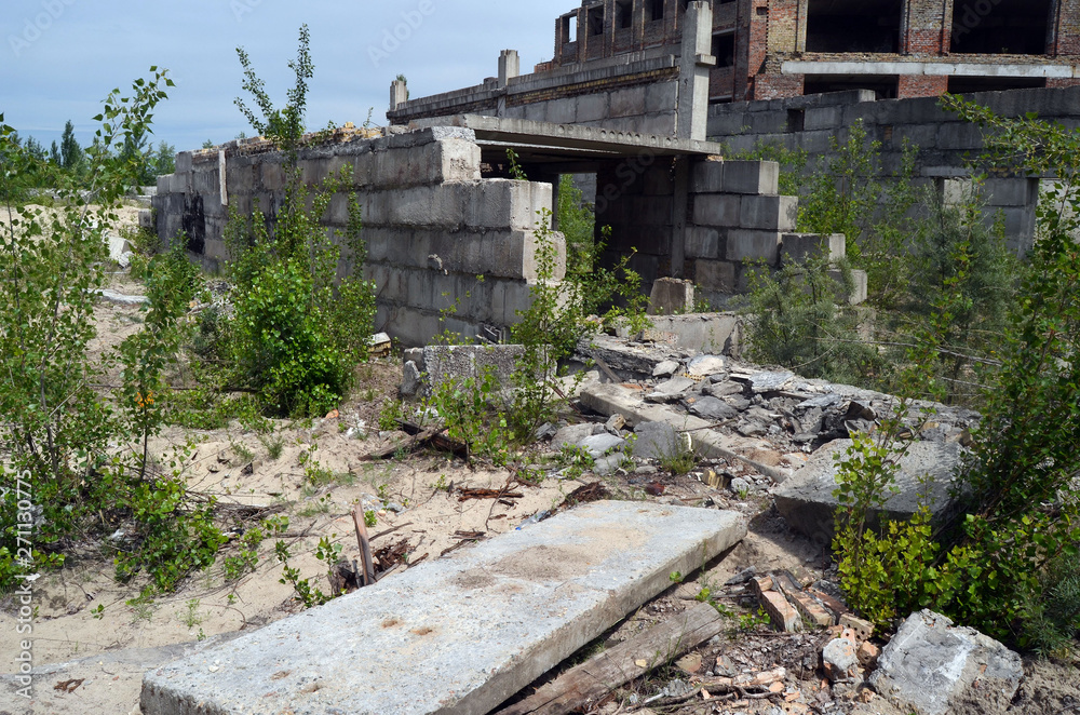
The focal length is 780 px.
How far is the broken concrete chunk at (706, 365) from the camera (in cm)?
601.2
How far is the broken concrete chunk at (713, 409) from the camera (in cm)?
523.0
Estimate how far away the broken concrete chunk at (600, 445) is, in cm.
487.9
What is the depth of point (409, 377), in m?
5.891
